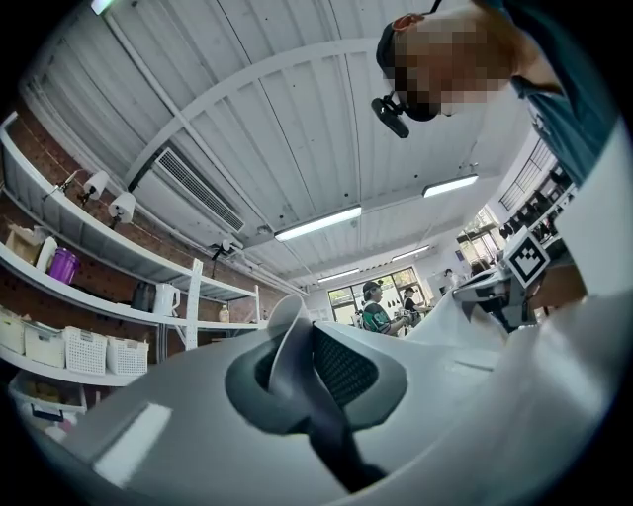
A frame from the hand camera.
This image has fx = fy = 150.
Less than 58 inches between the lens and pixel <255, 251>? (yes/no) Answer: No.
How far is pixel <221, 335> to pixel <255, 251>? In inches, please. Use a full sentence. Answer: The distance separating pixel <221, 335> and pixel <255, 251> is roughly 66.2 inches.
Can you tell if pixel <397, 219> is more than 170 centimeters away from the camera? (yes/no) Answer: Yes.
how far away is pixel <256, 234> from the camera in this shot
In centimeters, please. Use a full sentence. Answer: The estimated depth of pixel <256, 234> from the camera is 246.5 centimeters.
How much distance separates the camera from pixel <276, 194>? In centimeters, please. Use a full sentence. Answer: The depth of pixel <276, 194> is 184.0 centimeters.
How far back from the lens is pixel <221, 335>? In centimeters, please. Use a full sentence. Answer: In this image, the depth of pixel <221, 335> is roughly 177.4 centimeters.
